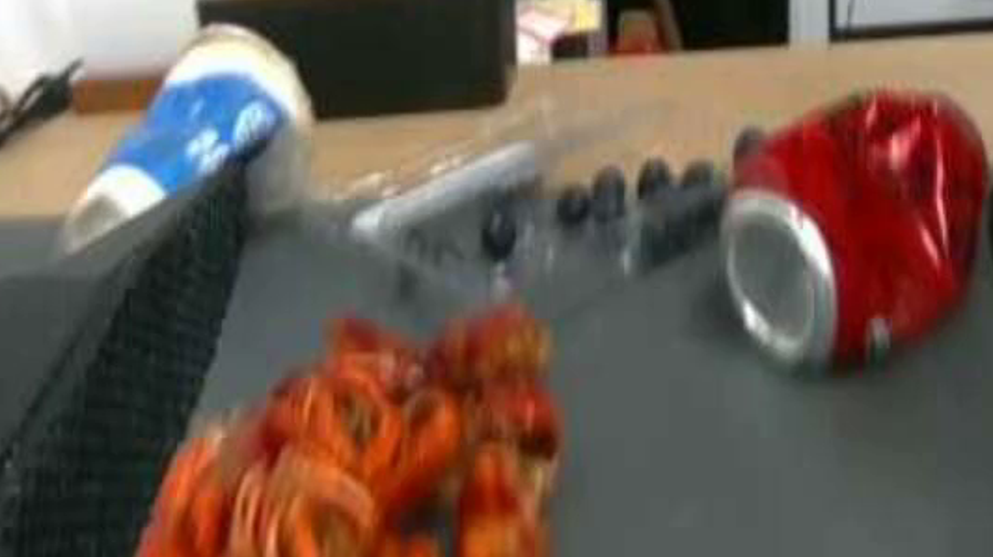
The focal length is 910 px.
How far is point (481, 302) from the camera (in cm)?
41.4
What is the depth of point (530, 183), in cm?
52.8
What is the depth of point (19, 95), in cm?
81.9
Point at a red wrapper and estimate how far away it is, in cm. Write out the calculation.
Pixel: (854, 207)
Endpoints: (856, 97), (856, 360)
Apparent span = 360 - 97 = 263 px
Actual span ≈ 10.3 cm
Distance = focal length · actual span / apparent span = 910 · 10.3 / 263 = 35.6 cm
